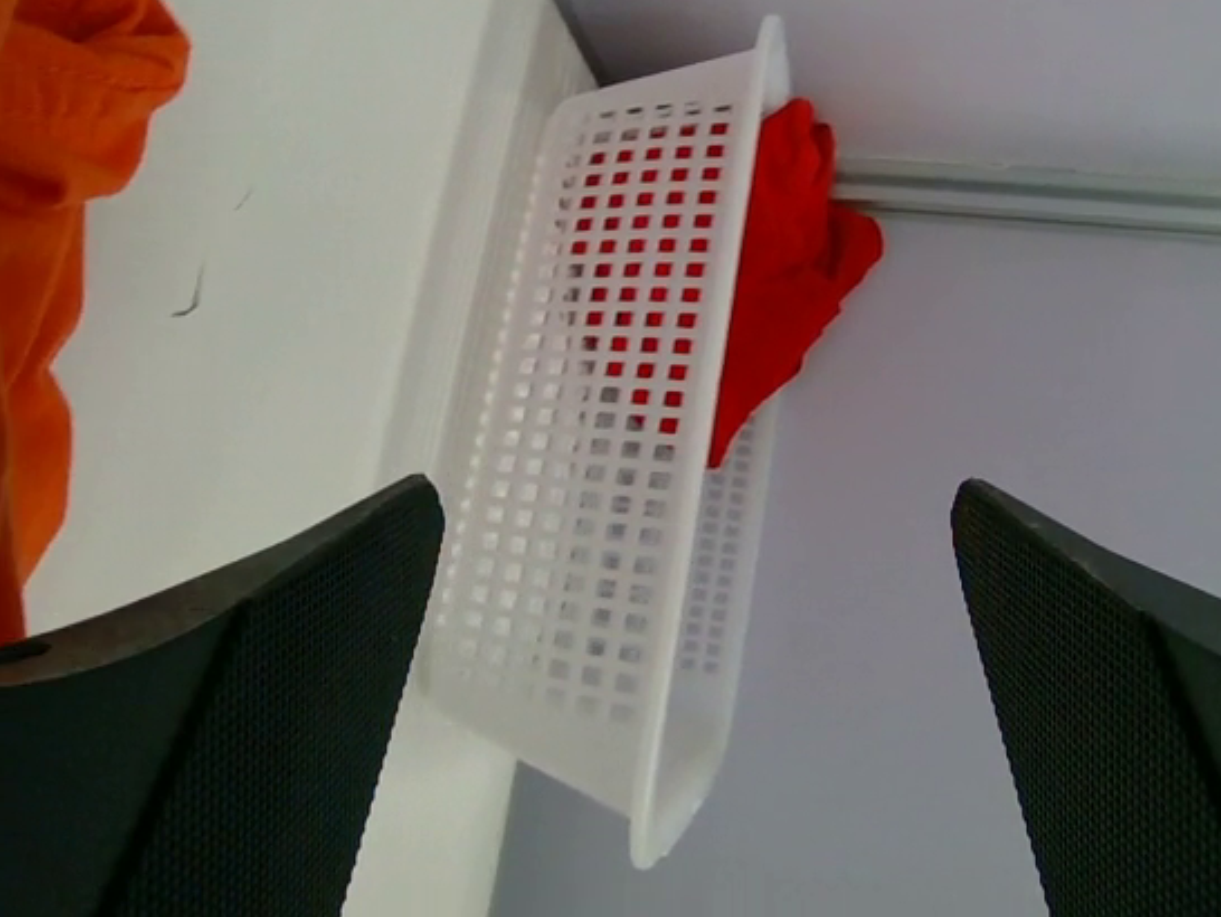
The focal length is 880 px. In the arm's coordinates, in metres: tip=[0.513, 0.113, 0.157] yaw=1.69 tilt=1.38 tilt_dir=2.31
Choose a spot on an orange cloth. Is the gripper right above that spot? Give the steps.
Orange cloth: pixel (88, 52)
Spot straight below the gripper: (42, 423)
Error right in the picture ≈ 0.000 m
Error up in the picture ≈ 0.072 m
Picture right, in the arm's axes = (cos(yaw), sin(yaw)) = (cos(1.69), sin(1.69)) = (-0.119, 0.993)
Picture up, in the arm's axes = (-sin(yaw), cos(yaw)) = (-0.993, -0.119)
Move = error right · picture right + error up · picture up = 0.000 · (-0.119, 0.993) + 0.072 · (-0.993, -0.119) = (-0.071, -0.009) m
Goal = tip + move = (0.513, 0.113) + (-0.071, -0.009) = (0.442, 0.104) m
Length of the move = √((-0.071)² + (-0.009)²) = 0.072 m
Lined up (within 0.02 m)? 0.072 ≥ 0.02, so no
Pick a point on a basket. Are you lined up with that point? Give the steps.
Basket: pixel (600, 562)
Spot straight below the gripper: (42, 423)
Error right in the picture ≈ 0.139 m
Error up in the picture ≈ -0.090 m
Picture right, in the arm's axes = (cos(yaw), sin(yaw)) = (cos(1.69), sin(1.69)) = (-0.119, 0.993)
Picture up, in the arm's axes = (-sin(yaw), cos(yaw)) = (-0.993, -0.119)
Move = error right · picture right + error up · picture up = 0.139 · (-0.119, 0.993) + (-0.090) · (-0.993, -0.119) = (0.073, 0.149) m
Goal = tip + move = (0.513, 0.113) + (0.073, 0.149) = (0.586, 0.262) m
Length of the move = √(0.073² + 0.149²) = 0.166 m
Lined up (within 0.02 m)? 0.166 ≥ 0.02, so no
